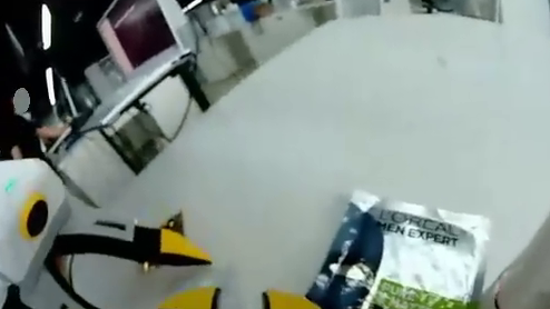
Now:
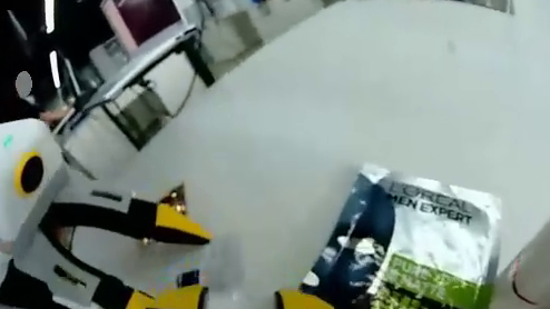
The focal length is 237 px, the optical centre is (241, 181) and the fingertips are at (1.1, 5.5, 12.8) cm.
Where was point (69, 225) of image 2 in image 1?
[70, 252]
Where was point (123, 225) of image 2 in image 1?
[126, 251]
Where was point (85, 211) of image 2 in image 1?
[88, 241]
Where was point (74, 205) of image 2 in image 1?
[77, 235]
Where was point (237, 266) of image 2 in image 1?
[237, 295]
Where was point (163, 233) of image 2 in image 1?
[165, 262]
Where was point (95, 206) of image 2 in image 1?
[99, 235]
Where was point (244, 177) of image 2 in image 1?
[241, 204]
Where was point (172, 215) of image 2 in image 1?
[174, 240]
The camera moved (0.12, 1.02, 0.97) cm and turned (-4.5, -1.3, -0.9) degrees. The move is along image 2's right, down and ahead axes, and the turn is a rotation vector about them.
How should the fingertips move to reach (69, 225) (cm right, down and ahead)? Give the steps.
Same point in image 1: (70, 252)
Lens distortion: too large to triangulate
Depth ≈ 15.2 cm
Right of the camera ≈ -13.9 cm
Down from the camera ≈ 3.5 cm
From the fingertips = (right, down, depth) - fingertips = (-13.9, 3.5, 15.2) - (1.1, 5.5, 12.8) = (-15.0, -2.0, 2.4) cm
If I closed now, would that point be between the fingertips? no
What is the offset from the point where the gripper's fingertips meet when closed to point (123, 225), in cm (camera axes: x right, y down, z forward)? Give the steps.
Same point in image 1: (126, 251)
Lens distortion: too large to triangulate
Depth ≈ 16.7 cm
Right of the camera ≈ -9.3 cm
Down from the camera ≈ 3.4 cm
From the fingertips = (right, down, depth) - fingertips = (-9.3, 3.4, 16.7) - (1.1, 5.5, 12.8) = (-10.4, -2.1, 3.9) cm
If I closed now, would that point be between the fingertips? no
